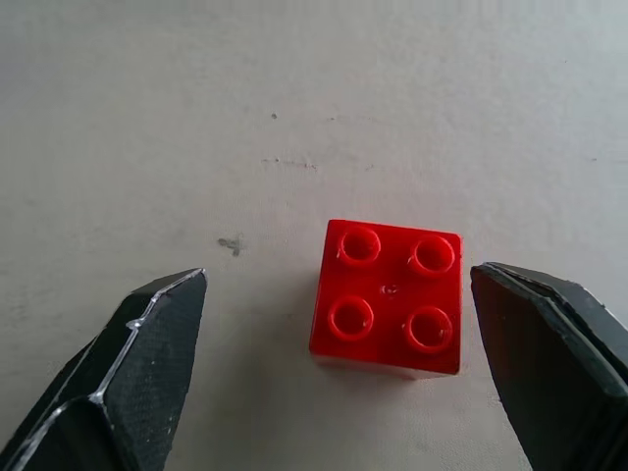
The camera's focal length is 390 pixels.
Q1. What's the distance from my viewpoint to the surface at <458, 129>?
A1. 5.8 inches

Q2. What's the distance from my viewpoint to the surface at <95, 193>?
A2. 5.5 inches

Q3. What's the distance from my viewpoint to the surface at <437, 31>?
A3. 6.6 inches

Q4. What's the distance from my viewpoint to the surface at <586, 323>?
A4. 2.5 inches

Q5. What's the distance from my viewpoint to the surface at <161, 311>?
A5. 2.9 inches

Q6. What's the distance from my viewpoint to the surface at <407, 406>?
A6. 4.2 inches

